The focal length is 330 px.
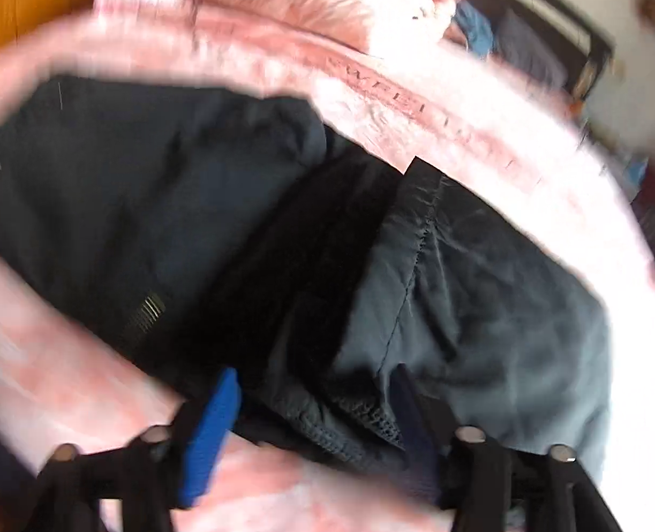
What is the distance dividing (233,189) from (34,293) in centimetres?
16.4

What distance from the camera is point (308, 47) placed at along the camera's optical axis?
0.504 meters

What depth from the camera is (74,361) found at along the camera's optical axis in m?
0.148

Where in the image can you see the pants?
(472, 304)

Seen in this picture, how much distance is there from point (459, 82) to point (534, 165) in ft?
1.001

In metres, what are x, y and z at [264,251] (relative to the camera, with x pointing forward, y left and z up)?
(0.195, 0.038, 0.009)

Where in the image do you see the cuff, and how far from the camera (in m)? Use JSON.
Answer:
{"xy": [332, 422], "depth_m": 0.136}

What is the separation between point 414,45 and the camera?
2.304ft

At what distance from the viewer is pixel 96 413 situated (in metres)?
0.136

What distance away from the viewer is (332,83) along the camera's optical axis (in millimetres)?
423

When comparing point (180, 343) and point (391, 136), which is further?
point (391, 136)

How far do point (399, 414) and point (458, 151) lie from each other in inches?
15.75

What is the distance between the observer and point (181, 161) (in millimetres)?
217

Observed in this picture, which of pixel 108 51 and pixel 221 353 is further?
pixel 108 51

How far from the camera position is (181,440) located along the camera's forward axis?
6.6cm

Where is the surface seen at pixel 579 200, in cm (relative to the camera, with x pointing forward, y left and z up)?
(48.9, -48.4, 13.6)

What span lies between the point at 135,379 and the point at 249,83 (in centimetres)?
37.0

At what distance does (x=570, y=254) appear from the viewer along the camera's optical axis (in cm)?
35.6

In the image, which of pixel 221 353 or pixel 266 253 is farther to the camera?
pixel 266 253
